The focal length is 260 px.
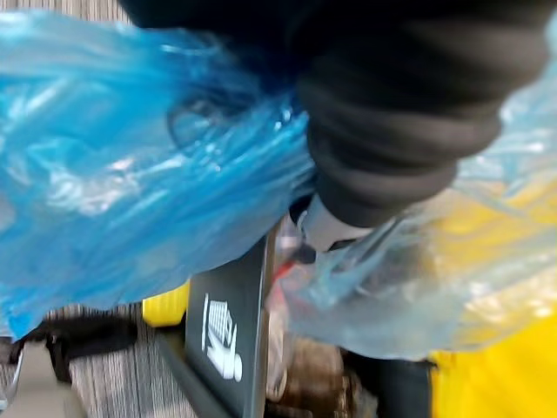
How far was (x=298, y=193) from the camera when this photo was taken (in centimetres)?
10.1

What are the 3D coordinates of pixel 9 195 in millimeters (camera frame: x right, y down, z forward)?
(-74, -6, 70)

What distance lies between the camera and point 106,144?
78 mm

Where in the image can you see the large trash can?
[227, 300]

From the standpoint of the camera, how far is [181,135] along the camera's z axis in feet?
0.262

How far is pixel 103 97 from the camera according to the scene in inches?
2.92

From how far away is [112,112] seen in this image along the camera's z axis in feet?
0.249

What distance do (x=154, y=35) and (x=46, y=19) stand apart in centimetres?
3.1

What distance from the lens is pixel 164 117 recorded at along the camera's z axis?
3.13 inches

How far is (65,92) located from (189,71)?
0.034m

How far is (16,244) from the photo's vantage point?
0.070 m

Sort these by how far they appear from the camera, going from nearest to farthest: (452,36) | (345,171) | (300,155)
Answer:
(452,36), (345,171), (300,155)

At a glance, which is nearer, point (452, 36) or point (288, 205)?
point (452, 36)

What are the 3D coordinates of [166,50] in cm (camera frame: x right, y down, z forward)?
(-3.4, -4.7, 7.5)

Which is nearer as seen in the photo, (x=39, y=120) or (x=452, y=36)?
(x=452, y=36)

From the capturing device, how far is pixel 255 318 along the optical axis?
188 mm
